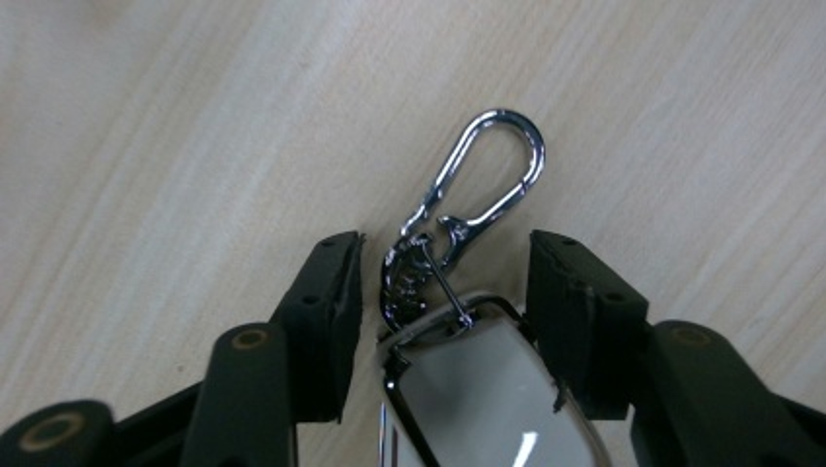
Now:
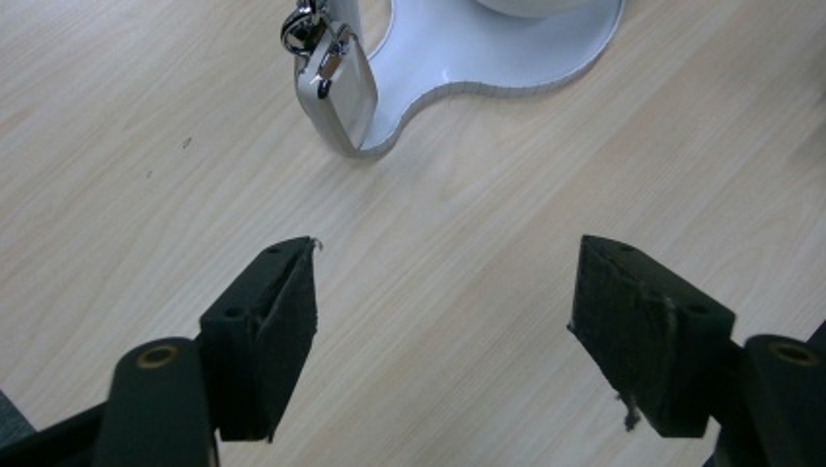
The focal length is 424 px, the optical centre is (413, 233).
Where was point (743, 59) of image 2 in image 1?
out of view
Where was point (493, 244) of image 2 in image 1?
[270, 114]
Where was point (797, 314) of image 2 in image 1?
out of view
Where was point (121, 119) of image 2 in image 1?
out of view
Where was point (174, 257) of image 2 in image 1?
out of view
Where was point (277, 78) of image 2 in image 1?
out of view
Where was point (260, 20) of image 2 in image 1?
out of view
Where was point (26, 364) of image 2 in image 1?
out of view
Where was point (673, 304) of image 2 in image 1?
on the gripper
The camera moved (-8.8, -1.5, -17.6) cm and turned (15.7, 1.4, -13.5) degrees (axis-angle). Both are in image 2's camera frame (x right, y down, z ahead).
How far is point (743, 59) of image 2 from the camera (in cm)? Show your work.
Same point in image 1: out of view, so can't triangulate
Depth by eye ≈ 31.2 cm
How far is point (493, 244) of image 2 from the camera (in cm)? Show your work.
Same point in image 1: (270, 114)
Lens distortion: small
Without the rotation = (270, 114) rotated by (-15.7, -1.4, 13.5) degrees = (283, 202)
Parallax in x = 283 - 493 = -210 px
Pixels from centre = 283 - 413 = -130 px
Depth = (focal length * move right - pixels from centre * move ahead) / parallax = (424 * (-8.8) - (-130) * (-17.6)) / (-210) = (-3731.2 - 2288) / (-210) = -6019.2 / (-210) = 28.7 cm
